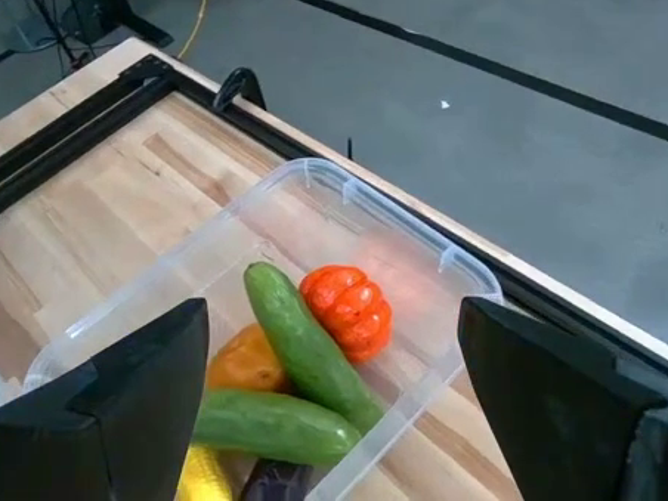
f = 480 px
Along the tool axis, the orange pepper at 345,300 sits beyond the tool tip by 0.234 m.
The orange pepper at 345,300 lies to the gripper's right.
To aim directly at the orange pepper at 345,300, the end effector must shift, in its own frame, down.
